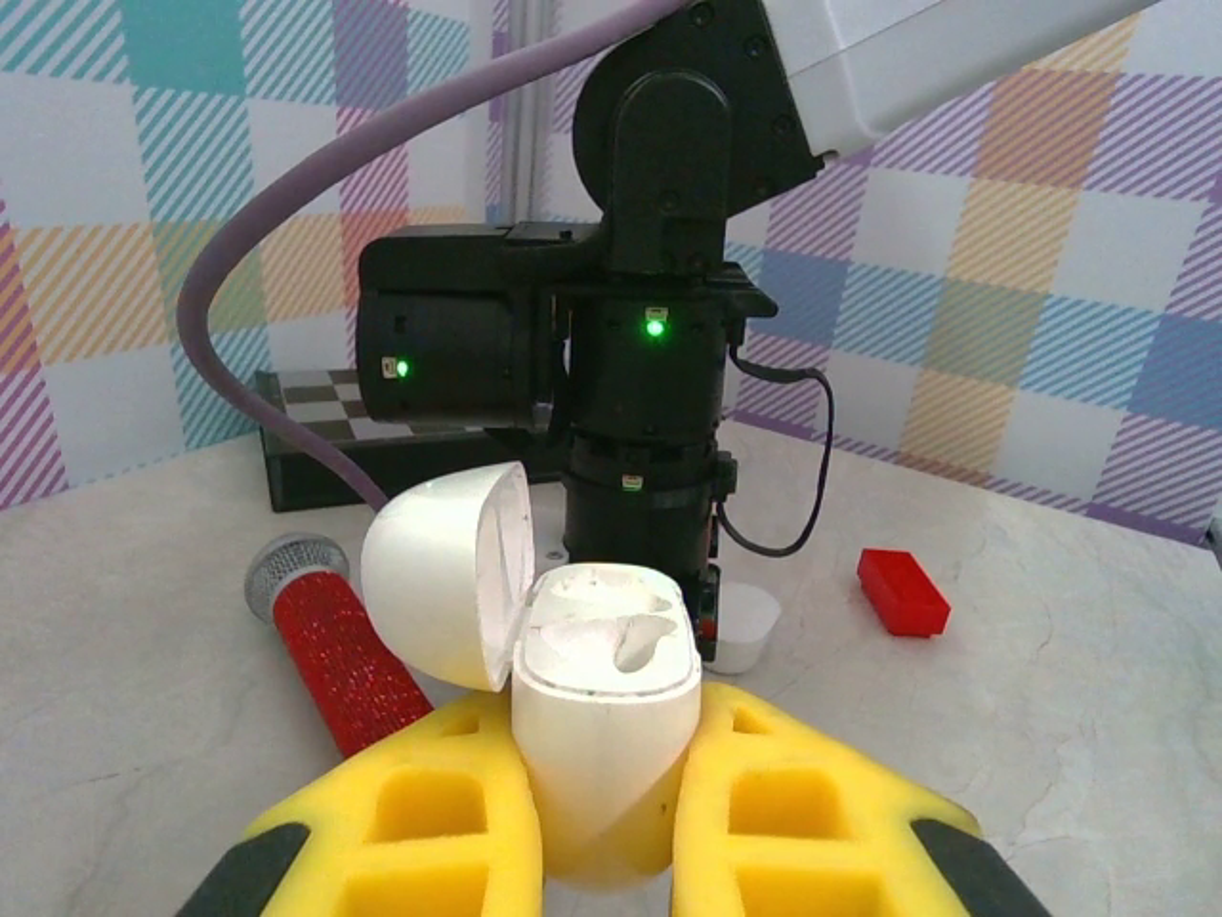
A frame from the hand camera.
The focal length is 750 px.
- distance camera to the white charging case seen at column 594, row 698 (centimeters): 7
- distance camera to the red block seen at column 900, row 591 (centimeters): 45
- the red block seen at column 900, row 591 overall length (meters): 0.07
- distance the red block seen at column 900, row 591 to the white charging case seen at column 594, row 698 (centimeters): 42
